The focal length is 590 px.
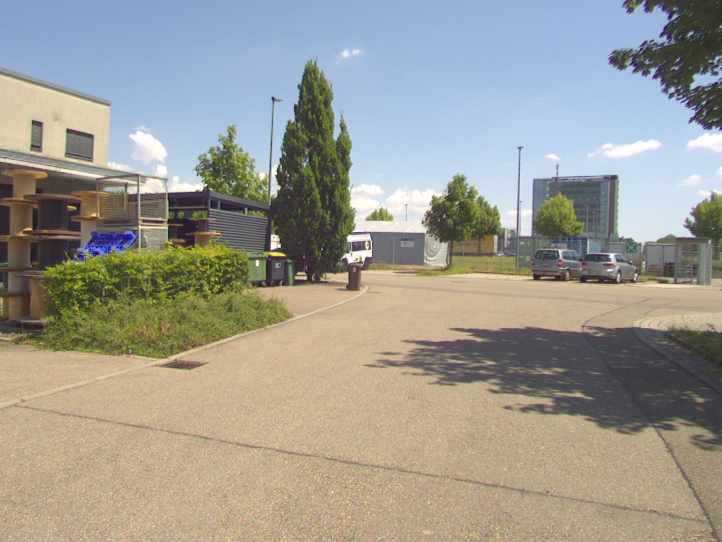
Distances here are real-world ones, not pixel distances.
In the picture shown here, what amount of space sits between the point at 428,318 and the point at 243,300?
13.8ft

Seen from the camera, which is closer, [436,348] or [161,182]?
[436,348]

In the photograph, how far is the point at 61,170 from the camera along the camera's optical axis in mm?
23688

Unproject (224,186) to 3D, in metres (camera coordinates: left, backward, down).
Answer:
(7.05, -30.09, -4.26)

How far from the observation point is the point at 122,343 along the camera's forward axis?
26.9 feet

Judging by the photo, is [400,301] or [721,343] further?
[400,301]

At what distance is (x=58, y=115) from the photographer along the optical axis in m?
26.7

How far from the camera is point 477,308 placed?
16148mm

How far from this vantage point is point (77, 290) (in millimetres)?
9040

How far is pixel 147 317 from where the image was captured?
900 centimetres

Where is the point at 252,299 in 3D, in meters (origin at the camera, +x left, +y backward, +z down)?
(2.32, -12.43, 0.58)

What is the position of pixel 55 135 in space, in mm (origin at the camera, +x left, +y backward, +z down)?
(14480, -26591, -6248)

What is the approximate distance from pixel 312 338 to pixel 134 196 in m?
4.49

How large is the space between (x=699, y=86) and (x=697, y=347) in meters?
3.81

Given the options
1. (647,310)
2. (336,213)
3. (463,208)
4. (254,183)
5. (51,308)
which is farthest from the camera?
(463,208)

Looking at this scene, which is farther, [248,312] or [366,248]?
[366,248]

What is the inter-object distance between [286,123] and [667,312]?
1587cm

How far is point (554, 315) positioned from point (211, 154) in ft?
72.7

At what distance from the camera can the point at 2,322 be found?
33.9 feet

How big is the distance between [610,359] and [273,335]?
5223 mm

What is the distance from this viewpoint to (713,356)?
8474mm

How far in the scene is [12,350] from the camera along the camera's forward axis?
8459mm

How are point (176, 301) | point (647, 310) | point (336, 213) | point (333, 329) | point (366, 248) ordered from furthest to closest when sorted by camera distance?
point (366, 248) → point (336, 213) → point (647, 310) → point (333, 329) → point (176, 301)
